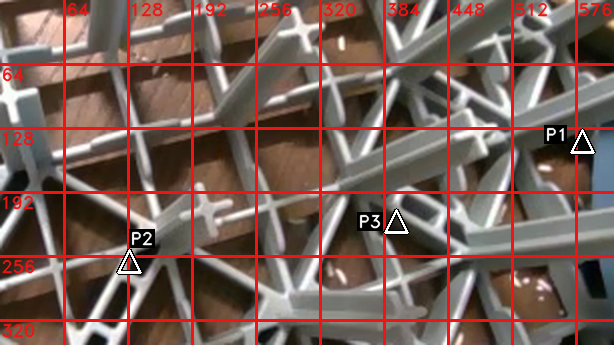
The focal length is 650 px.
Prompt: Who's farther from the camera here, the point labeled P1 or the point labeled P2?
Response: the point labeled P1

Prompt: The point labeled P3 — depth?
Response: about 256 millimeters

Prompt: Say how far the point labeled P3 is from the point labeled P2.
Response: about 101 millimeters

